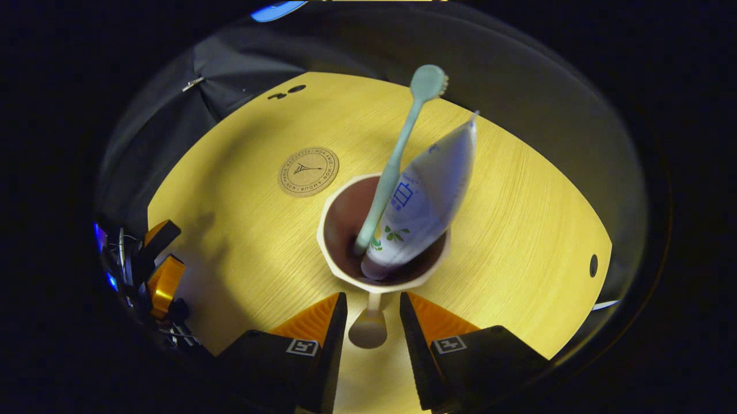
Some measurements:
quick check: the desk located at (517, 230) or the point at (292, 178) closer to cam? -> The desk located at (517, 230).
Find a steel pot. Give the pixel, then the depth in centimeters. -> No steel pot in this image.
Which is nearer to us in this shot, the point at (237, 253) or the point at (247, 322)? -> The point at (247, 322).
